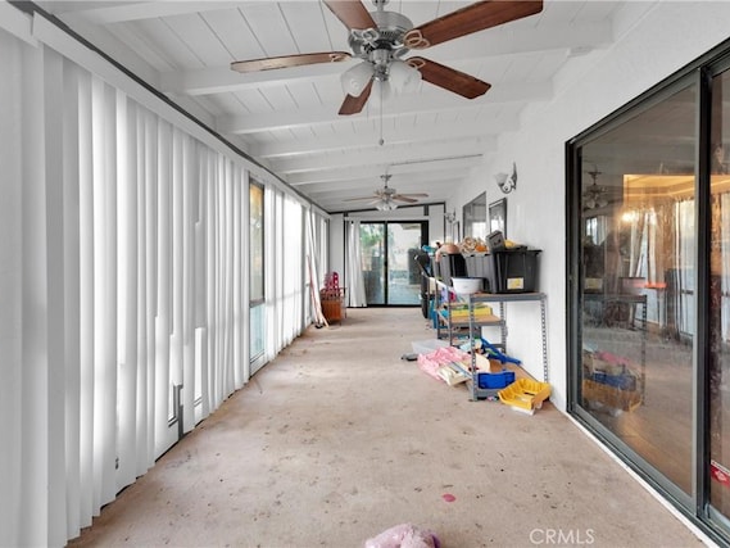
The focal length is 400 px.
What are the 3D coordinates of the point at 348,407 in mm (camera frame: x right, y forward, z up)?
(-132, 3212, -1080)

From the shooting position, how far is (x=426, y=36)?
5.19ft

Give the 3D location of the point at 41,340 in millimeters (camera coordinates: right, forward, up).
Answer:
(-1271, 1584, -263)

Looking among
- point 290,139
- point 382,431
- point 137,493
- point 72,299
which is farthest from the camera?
point 290,139

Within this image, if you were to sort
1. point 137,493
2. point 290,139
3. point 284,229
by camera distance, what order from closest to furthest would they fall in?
1. point 137,493
2. point 290,139
3. point 284,229

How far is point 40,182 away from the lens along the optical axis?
62.0 inches

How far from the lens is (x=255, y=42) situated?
2258 mm

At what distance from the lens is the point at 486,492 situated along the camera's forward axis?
2.03 meters

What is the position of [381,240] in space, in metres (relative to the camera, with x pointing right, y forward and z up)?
(0.40, 9.30, 0.78)

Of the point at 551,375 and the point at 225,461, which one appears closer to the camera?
the point at 225,461

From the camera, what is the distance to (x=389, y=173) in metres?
5.60

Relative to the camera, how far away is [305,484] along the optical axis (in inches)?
83.5

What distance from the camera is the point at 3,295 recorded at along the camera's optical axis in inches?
57.6

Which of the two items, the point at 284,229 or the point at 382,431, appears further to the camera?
the point at 284,229

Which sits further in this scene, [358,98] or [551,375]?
[551,375]

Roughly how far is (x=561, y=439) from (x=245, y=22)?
10.2 feet

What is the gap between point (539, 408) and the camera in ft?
10.2

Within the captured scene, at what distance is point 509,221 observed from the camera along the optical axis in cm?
433

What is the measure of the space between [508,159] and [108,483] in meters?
4.28

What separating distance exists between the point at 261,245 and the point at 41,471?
3.08 metres

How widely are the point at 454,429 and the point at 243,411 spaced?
63.9 inches

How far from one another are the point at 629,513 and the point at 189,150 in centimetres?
324

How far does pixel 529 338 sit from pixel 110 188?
358 cm
